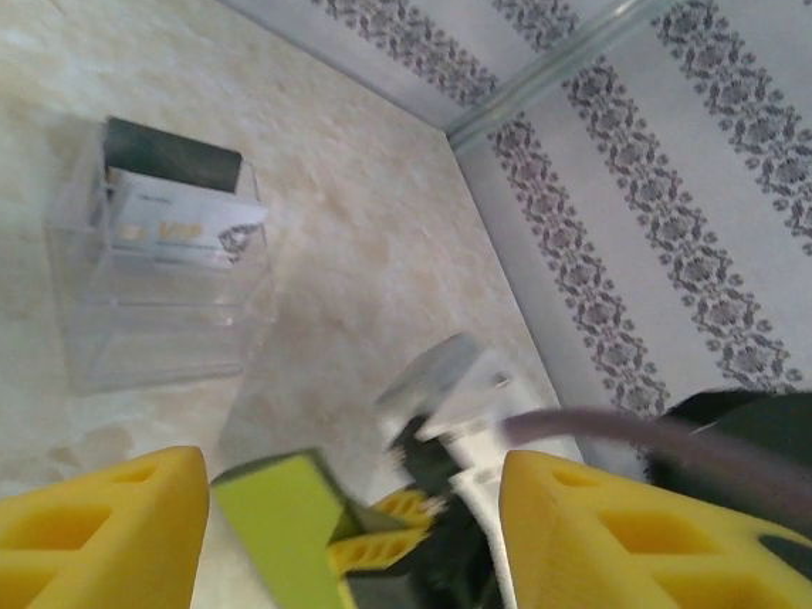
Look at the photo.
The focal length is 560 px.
depth of the holder seen at (274, 517)
266 mm
Gripper needs to go left or right to reach the holder seen at (274, 517)?
left
in gripper-cam coordinates, is the holder seen at (274, 517) an up move or a down move?
down
